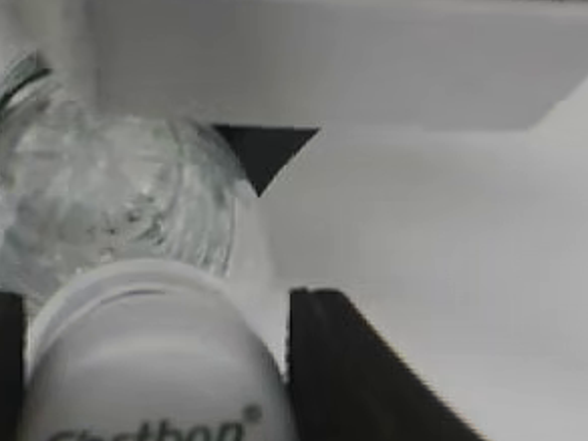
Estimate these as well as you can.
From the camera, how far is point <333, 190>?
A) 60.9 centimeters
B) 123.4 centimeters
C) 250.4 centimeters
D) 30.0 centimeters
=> D) 30.0 centimeters
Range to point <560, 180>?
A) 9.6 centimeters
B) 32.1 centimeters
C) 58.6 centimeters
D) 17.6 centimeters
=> B) 32.1 centimeters
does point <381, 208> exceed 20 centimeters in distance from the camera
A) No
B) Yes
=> B) Yes
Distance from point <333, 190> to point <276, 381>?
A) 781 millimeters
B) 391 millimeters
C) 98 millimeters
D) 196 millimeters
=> D) 196 millimeters
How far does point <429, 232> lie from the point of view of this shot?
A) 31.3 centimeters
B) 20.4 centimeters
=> A) 31.3 centimeters
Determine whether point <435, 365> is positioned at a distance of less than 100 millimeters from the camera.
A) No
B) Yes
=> A) No
